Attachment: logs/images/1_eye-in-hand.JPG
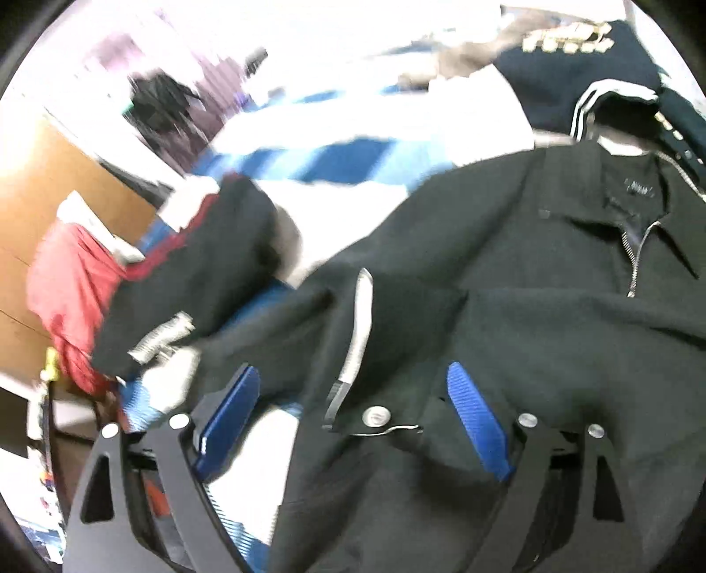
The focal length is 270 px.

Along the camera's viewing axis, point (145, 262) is 19.2 in out.
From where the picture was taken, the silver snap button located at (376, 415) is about 8.3 in away.
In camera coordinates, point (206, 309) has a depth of 14.2 in.
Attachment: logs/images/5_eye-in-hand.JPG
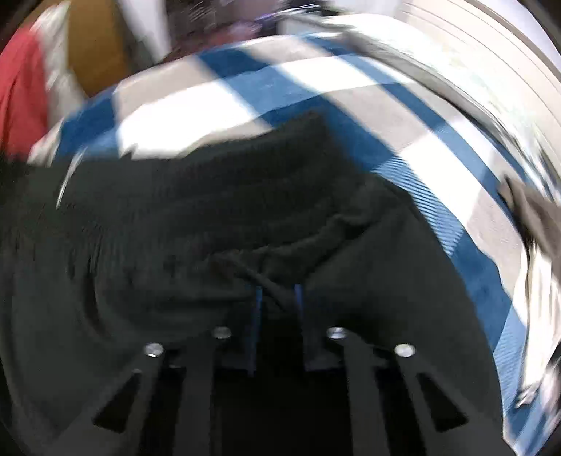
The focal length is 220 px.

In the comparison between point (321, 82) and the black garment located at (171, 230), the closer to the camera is the black garment located at (171, 230).
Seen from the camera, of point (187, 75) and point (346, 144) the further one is point (187, 75).
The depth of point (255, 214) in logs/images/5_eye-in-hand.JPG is 6.7 in.
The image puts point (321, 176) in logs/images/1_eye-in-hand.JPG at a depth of 17.6 in.
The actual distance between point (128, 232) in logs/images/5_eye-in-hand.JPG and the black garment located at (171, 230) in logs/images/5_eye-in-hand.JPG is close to 1.7 in.
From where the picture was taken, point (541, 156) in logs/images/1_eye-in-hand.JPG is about 8.8 in away.
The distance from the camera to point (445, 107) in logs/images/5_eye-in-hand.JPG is 16.7 in.
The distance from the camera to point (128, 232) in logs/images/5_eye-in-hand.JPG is 6.2 in.
